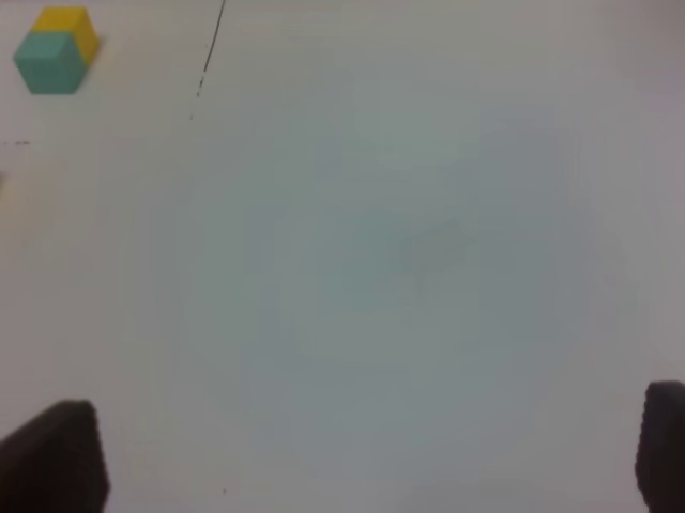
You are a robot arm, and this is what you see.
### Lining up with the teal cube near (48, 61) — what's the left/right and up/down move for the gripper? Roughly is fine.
left: 202 mm, up: 22 mm

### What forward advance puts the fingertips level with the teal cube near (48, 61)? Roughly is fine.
roughly 394 mm

